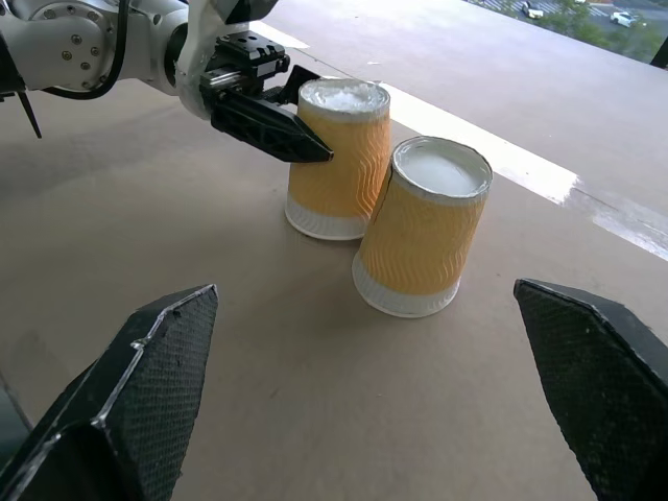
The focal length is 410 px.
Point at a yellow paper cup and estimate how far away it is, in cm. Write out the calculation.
Pixel: (409, 261)
Endpoints: (392, 314), (450, 141)
Size in pixels = sqrt((450 - 392)^2 + (314 - 141)^2) = 182 px
True size: about 10.3 cm
Distance = focal length * true size / size in pixels = 410 * 10.3 / 182 = 23.2 cm
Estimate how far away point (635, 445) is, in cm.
6.2
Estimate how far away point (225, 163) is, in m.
0.33
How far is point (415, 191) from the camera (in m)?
0.20
